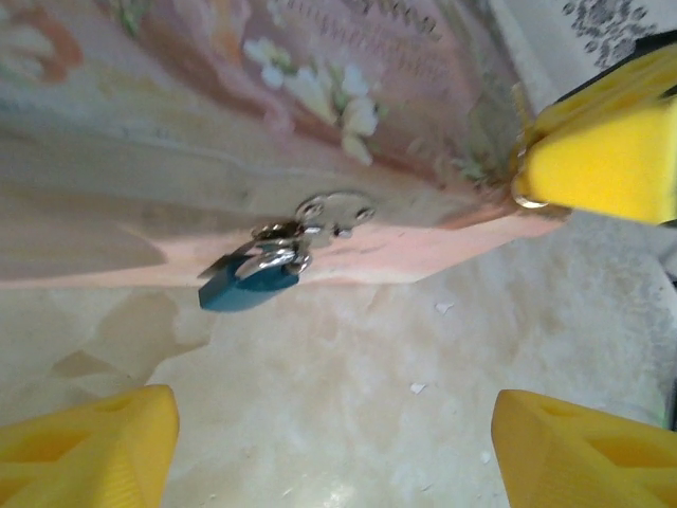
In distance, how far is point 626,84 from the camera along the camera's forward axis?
124 millimetres

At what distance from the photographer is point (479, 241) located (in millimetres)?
167

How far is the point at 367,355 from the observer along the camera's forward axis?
0.188m

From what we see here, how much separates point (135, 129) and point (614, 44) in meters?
0.666

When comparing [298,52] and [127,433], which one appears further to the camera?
[298,52]

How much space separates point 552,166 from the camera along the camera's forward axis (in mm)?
121

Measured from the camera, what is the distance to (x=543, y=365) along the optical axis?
0.274 meters

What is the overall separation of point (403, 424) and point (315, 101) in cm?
14.8

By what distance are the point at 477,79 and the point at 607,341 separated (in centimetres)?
29.6

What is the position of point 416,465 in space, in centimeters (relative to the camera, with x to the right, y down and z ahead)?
(3.7, 9.2, 18.3)

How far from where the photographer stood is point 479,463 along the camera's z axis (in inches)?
8.11

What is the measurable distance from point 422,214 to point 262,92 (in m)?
0.058

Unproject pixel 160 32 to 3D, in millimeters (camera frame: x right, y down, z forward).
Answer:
(-32, -42, 76)

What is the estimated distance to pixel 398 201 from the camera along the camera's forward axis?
4.31 inches

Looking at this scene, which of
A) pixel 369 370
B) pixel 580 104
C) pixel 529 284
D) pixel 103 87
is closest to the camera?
pixel 103 87

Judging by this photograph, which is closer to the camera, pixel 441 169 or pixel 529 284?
pixel 441 169

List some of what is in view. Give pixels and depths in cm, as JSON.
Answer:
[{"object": "flat pink box", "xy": [349, 64], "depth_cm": 11.0}, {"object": "padlock", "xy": [249, 288], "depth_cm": 12.5}]

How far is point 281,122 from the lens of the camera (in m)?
0.087
